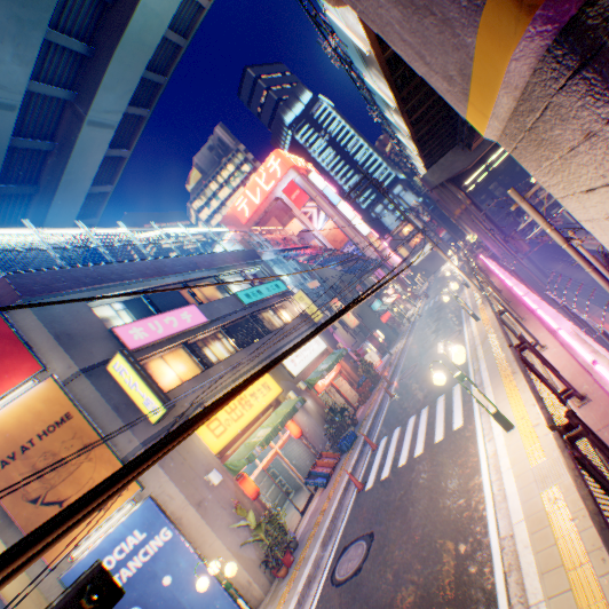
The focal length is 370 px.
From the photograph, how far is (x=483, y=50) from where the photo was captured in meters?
2.64

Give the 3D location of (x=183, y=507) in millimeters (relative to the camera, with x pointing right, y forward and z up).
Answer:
(-3544, 11282, -6026)

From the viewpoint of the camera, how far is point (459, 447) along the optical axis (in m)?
9.58

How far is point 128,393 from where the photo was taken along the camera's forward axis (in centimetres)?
1248

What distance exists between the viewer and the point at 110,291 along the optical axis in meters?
15.0

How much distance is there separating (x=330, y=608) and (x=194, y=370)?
10.1 m

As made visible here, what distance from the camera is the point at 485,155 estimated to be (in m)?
30.0

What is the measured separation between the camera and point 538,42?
2164mm

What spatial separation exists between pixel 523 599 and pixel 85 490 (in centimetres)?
1093

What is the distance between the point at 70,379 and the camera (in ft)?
38.9

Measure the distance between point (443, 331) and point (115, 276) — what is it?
1822cm

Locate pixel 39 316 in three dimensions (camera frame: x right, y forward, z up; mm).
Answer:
(-8404, 12310, -366)

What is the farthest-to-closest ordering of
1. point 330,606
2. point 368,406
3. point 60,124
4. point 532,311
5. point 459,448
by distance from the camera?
point 60,124 > point 368,406 > point 532,311 > point 459,448 > point 330,606

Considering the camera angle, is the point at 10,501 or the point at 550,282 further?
the point at 550,282

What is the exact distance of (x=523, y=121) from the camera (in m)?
3.24

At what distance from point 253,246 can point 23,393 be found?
32.9m

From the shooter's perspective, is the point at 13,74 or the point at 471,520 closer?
the point at 471,520

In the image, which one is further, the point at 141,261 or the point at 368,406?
the point at 368,406

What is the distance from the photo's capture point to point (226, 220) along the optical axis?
65051 millimetres

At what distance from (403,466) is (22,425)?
36.8ft

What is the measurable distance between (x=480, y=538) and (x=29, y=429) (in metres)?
11.9

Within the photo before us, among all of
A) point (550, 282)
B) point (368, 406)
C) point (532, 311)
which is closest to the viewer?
point (532, 311)

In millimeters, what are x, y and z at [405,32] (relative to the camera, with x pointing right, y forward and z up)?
(1080, 3756, 2880)
